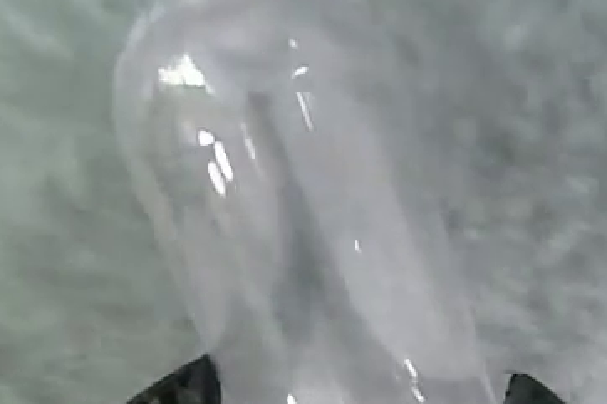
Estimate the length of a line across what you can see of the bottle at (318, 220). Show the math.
Actual size ≈ 5.1 cm
Edges: (169, 262), (426, 191)
Size in pixels = √((426 - 169)² + (262 - 191)²) = 267 px
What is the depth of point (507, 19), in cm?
12.2
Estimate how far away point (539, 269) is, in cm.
14.2
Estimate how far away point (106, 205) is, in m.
0.143
